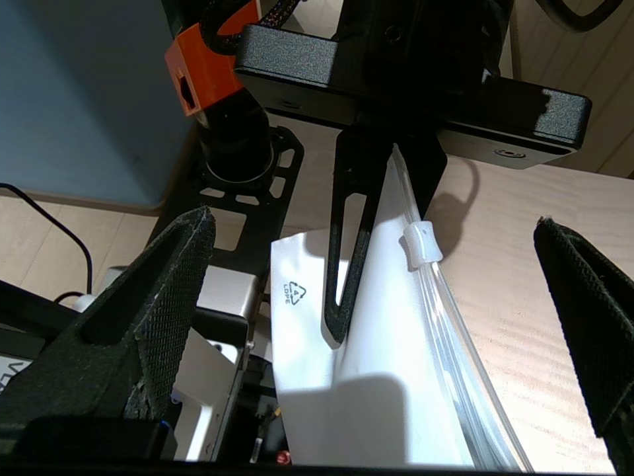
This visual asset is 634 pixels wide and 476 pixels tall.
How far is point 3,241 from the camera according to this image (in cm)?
133.0

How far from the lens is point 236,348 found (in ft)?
1.566

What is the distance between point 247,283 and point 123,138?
69.0cm

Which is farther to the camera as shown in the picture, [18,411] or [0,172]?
[0,172]

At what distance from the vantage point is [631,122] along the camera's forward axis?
789mm

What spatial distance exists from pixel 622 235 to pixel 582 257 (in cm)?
33.6

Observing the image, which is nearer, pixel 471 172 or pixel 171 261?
pixel 171 261

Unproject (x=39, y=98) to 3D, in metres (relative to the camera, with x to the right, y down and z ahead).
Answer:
(-0.578, -0.290, 0.916)

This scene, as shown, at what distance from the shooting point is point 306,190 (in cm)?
58.7

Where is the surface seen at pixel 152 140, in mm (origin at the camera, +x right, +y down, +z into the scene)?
(-410, -244, 1087)

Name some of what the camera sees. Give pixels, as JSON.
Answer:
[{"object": "zip slider", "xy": [422, 242]}, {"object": "printed bag", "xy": [379, 369]}]

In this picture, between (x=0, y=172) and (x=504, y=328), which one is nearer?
(x=504, y=328)

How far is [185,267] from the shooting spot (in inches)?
3.78

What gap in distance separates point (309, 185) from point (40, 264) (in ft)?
3.506

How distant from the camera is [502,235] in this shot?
365 mm

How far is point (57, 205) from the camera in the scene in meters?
1.382

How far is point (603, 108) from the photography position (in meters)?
0.908

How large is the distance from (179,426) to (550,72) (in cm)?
137.9
